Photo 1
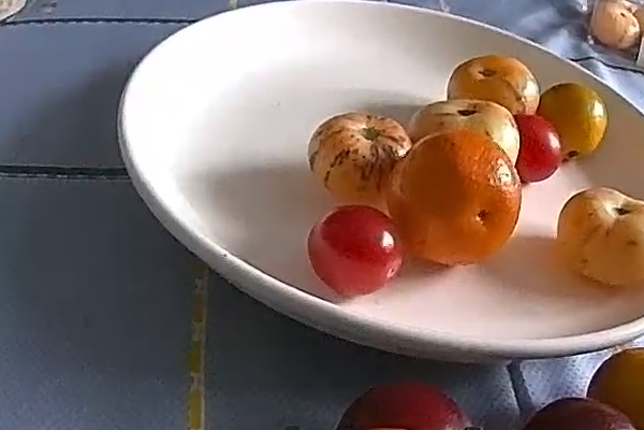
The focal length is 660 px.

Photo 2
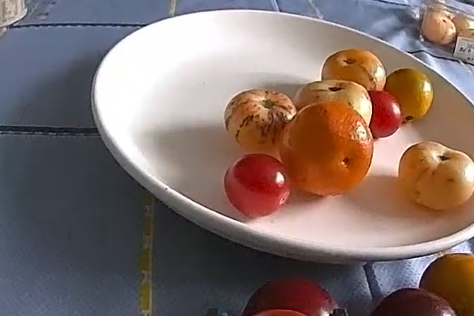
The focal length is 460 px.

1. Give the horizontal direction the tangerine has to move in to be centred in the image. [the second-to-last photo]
left
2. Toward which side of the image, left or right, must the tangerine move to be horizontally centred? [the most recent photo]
left
